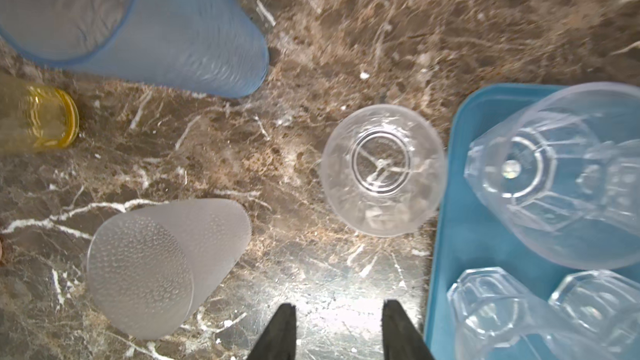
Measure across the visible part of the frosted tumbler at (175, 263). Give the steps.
Real size ≈ 7.0 cm
Edge pixels: (125, 213), (208, 296)
Size in pixels = √((208 − 125)² + (296 − 213)²) = 117 px
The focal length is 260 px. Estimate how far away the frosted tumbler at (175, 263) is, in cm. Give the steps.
Distance = focal length × real size ÷ size in pixels = 260 × 7.0 ÷ 117 = 15.6 cm
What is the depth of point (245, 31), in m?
0.190
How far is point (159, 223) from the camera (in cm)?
15.8
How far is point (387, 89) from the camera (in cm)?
22.6
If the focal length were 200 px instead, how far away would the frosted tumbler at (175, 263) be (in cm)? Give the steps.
Distance = focal length × real size ÷ size in pixels = 200 × 7.0 ÷ 117 = 12.0 cm
